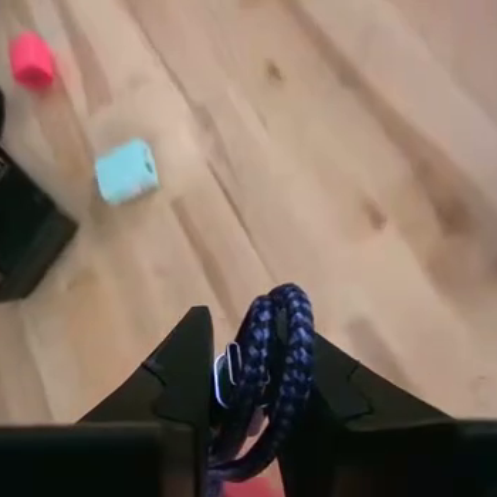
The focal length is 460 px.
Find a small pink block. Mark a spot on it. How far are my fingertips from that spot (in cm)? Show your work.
Where the fingertips would meet: pixel (245, 330), depth ~ 10.9 cm
Small pink block: pixel (30, 51), depth ~ 44.6 cm
Forward = object depth - fingertip depth = 44.6 - 10.9 = 33.7 cm
Right of the fingertips ~ -17.5 cm
Down from the fingertips ~ -21.2 cm
Distance = sqrt(forward**2 + right**2 + down**2) = sqrt(33.7**2 + (-17.5)**2 + (-21.2)**2) = 43.5 cm
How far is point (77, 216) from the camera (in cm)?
42.1
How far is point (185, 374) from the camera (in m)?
0.072
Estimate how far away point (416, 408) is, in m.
0.062
